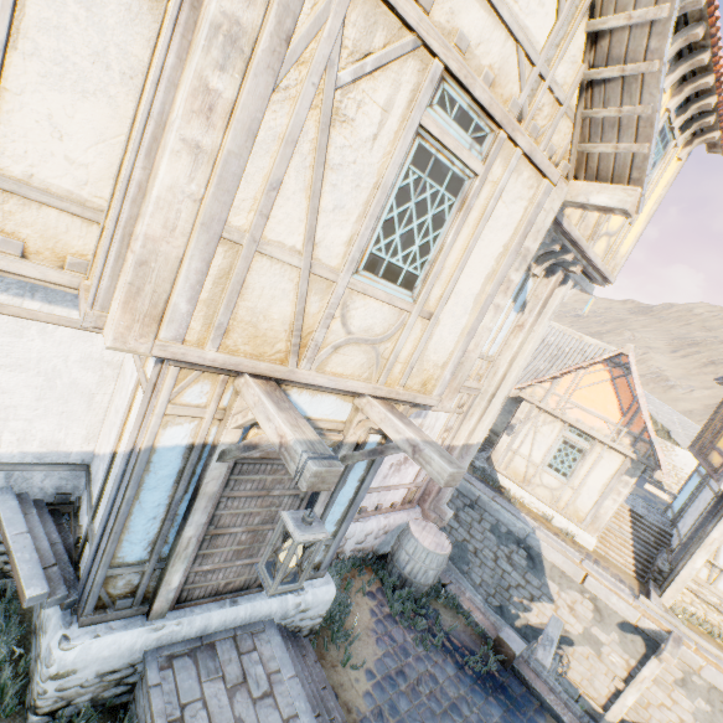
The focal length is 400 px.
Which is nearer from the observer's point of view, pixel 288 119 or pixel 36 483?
pixel 288 119

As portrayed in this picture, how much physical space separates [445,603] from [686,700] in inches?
315

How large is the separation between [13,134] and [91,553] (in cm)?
363

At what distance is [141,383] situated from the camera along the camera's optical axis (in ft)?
11.7

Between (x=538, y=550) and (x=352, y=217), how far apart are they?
1268cm

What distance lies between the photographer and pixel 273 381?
353 centimetres

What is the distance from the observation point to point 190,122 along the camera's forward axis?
7.86 feet

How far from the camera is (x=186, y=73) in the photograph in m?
2.35

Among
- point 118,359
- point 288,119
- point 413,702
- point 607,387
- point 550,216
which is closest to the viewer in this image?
point 288,119

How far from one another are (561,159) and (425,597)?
743cm

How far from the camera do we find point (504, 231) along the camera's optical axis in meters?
4.40

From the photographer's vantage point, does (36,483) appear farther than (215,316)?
Yes

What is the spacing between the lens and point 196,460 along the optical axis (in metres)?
3.69

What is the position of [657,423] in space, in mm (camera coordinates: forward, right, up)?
(32990, 24038, -5015)

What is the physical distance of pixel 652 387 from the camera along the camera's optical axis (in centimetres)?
7847

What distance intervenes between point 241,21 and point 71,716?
20.3 ft

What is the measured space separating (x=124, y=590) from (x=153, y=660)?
0.79 metres

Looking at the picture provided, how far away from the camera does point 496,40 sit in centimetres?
355

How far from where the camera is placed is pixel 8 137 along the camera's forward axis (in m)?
2.79

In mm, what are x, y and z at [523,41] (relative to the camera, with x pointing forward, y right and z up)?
(3675, 1496, 2958)

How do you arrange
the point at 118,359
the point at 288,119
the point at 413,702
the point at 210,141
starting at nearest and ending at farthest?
the point at 210,141
the point at 288,119
the point at 118,359
the point at 413,702

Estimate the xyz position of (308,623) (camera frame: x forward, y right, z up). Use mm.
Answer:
(5622, -759, -3687)

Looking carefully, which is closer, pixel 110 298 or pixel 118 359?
pixel 110 298
